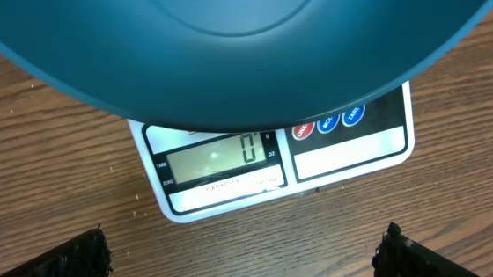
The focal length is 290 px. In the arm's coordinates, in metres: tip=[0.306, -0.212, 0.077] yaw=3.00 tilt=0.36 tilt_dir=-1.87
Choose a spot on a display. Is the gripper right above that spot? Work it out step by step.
Display: pixel (222, 158)
Going straight down, the gripper lands at: (240, 193)
Gap right in the image ≈ -0.011 m
Gap up in the image ≈ 0.021 m
Image right, in the arm's axes = (cos(yaw), sin(yaw)) = (cos(3.00), sin(3.00)) = (-0.990, 0.141)
Image up, in the arm's axes = (-sin(yaw), cos(yaw)) = (-0.141, -0.990)
Move = gap right × image right + gap up × image up = -0.011 × (-0.990, 0.141) + 0.021 × (-0.141, -0.990) = (0.008, -0.022) m
New position = tip + move = (0.306, -0.212) + (0.008, -0.022) = (0.314, -0.234) m
Distance to move = √(0.008² + (-0.022)²) = 0.023 m
Lined up (within 0.02 m)? 0.023 ≥ 0.02, so no
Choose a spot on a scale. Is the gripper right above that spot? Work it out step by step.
Scale: pixel (346, 154)
Going straight down, the gripper lands at: (240, 193)
Gap right in the image ≈ 0.059 m
Gap up in the image ≈ 0.023 m
Image right, in the arm's axes = (cos(yaw), sin(yaw)) = (cos(3.00), sin(3.00)) = (-0.990, 0.141)
Image up, in the arm's axes = (-sin(yaw), cos(yaw)) = (-0.141, -0.990)
Move = gap right × image right + gap up × image up = 0.059 × (-0.990, 0.141) + 0.023 × (-0.141, -0.990) = (-0.062, -0.014) m
New position = tip + move = (0.306, -0.212) + (-0.062, -0.014) = (0.244, -0.226) m
Distance to move = √((-0.062)² + (-0.014)²) = 0.064 m
Lined up (within 0.02 m)? 0.064 ≥ 0.02, so no
